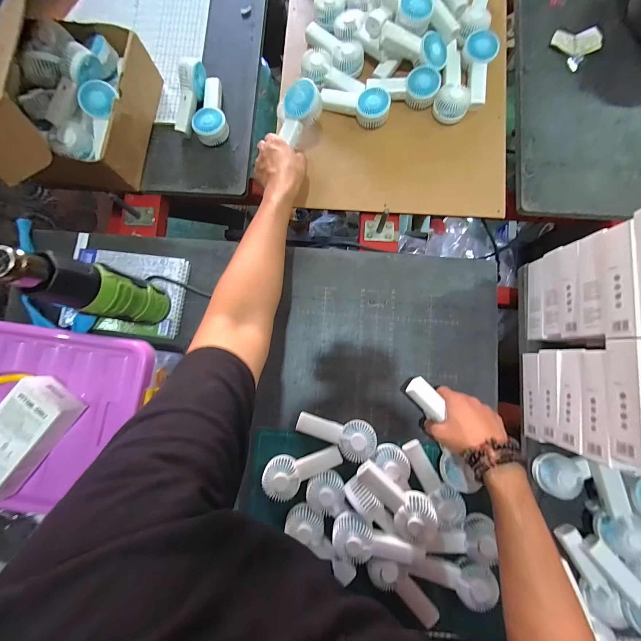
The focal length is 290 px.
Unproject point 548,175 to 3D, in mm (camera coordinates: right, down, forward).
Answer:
(458, -292, 584)

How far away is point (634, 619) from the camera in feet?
1.387

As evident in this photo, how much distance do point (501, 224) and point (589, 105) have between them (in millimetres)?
744

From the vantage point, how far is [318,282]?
0.562 m

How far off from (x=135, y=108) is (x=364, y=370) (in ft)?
2.194

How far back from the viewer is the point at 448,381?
1.736 ft

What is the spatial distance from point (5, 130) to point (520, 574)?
3.428 feet

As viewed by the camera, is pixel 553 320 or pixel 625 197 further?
pixel 625 197

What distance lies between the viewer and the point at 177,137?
608 millimetres

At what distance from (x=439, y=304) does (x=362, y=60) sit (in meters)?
0.519

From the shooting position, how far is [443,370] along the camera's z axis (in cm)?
53.6

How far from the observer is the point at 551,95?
0.600m

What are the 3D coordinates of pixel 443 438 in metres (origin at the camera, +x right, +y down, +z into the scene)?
(0.180, 0.174, 0.426)

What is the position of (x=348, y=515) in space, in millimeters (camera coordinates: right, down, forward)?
(46, 318, 475)

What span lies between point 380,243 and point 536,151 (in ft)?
1.196

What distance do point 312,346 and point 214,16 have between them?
2.509 ft

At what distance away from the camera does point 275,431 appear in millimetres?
530

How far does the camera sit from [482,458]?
1.205 ft

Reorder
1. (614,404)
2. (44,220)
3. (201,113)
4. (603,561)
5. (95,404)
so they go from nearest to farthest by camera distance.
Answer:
(614,404), (95,404), (603,561), (201,113), (44,220)

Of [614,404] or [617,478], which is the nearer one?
[614,404]

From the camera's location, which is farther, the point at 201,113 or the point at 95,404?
the point at 201,113

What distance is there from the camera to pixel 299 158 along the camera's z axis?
1.611 ft

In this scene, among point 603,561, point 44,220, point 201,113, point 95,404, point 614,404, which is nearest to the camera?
point 614,404
